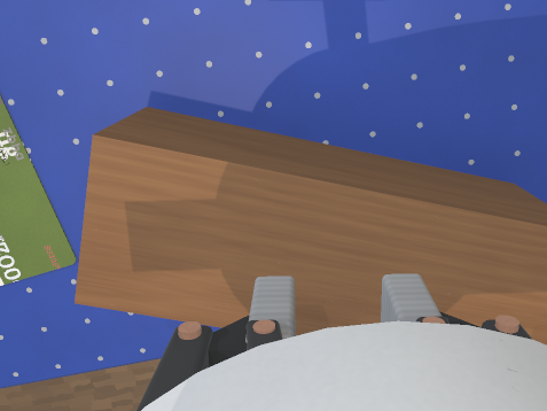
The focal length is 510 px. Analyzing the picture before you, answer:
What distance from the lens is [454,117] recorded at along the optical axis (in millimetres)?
220

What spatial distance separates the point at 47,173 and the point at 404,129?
6.21 inches

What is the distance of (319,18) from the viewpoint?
0.21 m

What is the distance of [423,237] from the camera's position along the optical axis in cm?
16.7

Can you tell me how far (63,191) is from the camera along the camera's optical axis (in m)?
0.23

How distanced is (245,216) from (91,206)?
49 mm

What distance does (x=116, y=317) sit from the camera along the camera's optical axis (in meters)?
0.25

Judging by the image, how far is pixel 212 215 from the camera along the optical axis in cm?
16.5

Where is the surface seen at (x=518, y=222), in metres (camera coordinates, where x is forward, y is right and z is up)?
(0.165, 0.081, -0.006)

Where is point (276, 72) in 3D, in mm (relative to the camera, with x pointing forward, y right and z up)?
(215, 2, 56)

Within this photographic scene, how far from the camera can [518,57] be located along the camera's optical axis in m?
0.21

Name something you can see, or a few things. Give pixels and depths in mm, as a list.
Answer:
- block (311, 224): 166 mm

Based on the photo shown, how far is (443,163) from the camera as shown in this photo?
0.742ft
